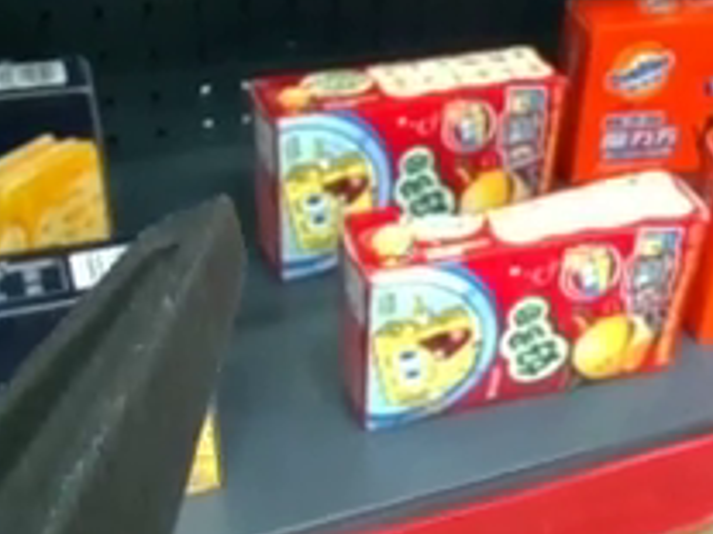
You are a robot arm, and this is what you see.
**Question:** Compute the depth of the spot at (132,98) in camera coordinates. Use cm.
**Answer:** 66.1 centimetres.

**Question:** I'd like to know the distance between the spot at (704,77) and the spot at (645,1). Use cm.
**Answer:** 5.5 centimetres.

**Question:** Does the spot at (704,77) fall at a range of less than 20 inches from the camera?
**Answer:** No.

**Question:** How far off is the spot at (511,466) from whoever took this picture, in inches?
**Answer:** 18.8 inches.

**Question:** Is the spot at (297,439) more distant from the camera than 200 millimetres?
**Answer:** Yes.

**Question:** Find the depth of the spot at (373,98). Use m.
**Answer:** 0.543 metres.

